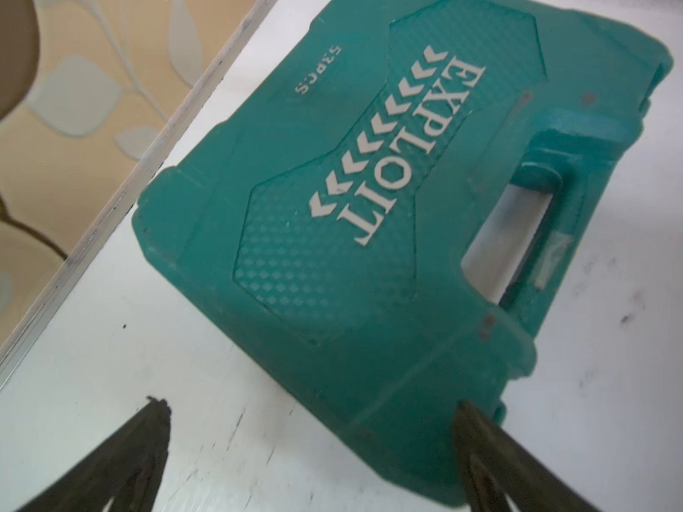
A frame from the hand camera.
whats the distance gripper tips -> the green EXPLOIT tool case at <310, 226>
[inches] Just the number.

2.9

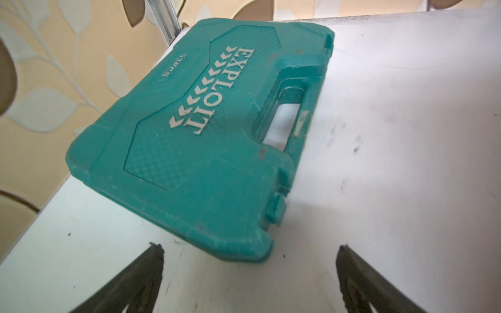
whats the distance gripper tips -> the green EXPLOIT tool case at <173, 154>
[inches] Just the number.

3.5

